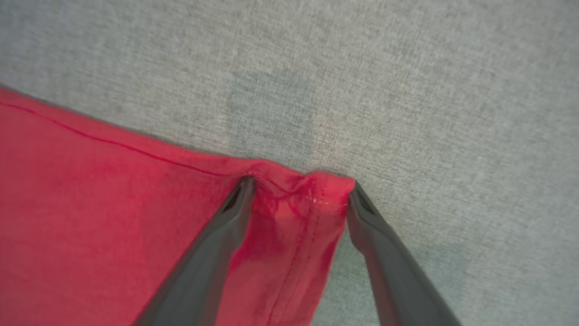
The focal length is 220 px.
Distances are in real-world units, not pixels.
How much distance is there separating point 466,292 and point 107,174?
178mm

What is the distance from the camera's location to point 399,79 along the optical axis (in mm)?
86

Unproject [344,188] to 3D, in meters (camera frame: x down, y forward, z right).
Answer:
(0.011, 0.090, 0.023)

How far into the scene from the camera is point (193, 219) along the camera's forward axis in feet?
0.309

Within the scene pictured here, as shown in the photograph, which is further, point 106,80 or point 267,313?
point 267,313

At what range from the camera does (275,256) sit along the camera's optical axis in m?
0.098

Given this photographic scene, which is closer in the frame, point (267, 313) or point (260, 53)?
point (260, 53)

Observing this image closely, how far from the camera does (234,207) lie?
0.083 m

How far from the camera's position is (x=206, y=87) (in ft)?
0.273

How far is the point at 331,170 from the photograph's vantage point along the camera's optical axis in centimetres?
9.2

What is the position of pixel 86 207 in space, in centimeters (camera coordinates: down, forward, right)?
(1.9, 9.1, -8.5)

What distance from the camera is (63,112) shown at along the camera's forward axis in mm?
82

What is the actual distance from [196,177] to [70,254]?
70 mm

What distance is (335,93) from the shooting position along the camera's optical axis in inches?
3.38

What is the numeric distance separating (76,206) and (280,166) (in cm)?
8.8

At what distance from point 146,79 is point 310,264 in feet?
0.328

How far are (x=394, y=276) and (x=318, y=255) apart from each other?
39 mm

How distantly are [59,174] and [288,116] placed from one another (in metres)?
0.096

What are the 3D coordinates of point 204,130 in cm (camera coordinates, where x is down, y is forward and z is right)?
(-1.2, 8.6, -3.3)

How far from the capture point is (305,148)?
0.295 feet
